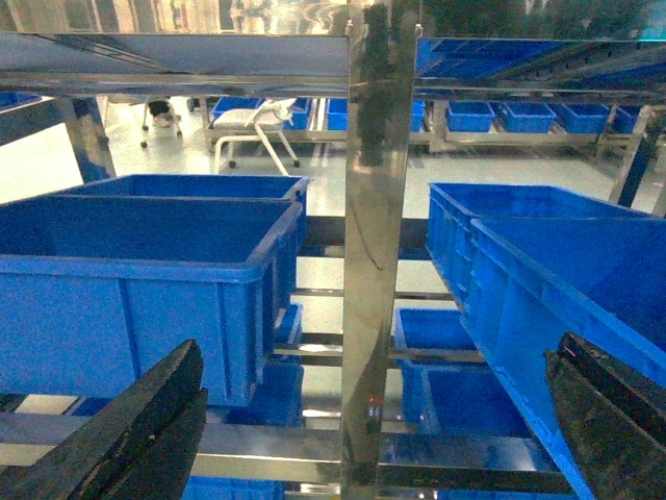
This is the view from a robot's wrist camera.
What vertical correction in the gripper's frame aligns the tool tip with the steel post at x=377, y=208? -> It's 4.3 cm down in the gripper's frame.
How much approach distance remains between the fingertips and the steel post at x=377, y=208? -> Looks like 18.1 cm.
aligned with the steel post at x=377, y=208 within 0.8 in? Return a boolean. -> False
